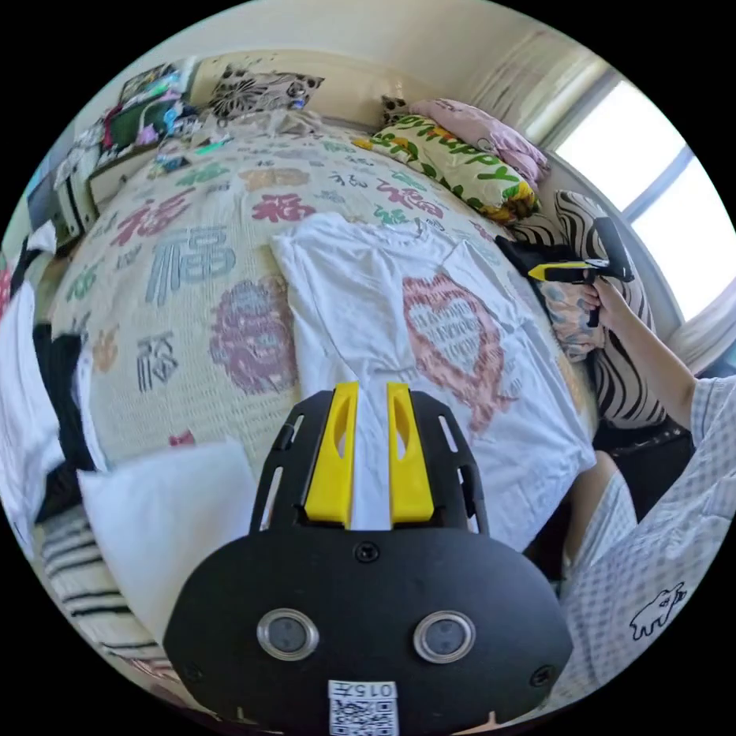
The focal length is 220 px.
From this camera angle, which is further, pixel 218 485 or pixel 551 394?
pixel 551 394

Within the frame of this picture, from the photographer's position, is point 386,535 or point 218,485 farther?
point 218,485

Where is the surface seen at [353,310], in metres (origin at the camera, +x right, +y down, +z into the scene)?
(-0.018, -0.070, 0.267)

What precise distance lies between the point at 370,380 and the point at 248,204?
381mm

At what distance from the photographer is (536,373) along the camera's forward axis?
1.129 ft

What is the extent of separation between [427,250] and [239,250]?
314 mm

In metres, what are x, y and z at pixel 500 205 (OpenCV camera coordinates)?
(0.507, -0.640, 0.634)

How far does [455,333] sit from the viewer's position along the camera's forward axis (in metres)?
0.302

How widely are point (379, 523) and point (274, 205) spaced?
0.492m

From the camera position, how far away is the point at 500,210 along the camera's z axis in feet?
2.255

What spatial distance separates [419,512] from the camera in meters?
0.058

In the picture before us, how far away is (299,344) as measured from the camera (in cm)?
22.7

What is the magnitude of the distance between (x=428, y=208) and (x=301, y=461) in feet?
2.108

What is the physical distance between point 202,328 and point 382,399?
8.28 inches

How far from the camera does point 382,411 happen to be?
0.222 meters

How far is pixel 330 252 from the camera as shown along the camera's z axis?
11.83 inches

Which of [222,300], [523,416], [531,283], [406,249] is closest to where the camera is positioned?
[222,300]

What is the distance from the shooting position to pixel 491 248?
53.3 centimetres

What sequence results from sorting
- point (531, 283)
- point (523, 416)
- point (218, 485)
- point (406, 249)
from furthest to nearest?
point (531, 283)
point (406, 249)
point (523, 416)
point (218, 485)

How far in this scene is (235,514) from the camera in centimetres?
11.7

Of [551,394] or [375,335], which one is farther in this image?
[551,394]

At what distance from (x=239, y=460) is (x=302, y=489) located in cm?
10.9

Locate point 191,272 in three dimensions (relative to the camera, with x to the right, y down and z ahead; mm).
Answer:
(-228, -126, 218)
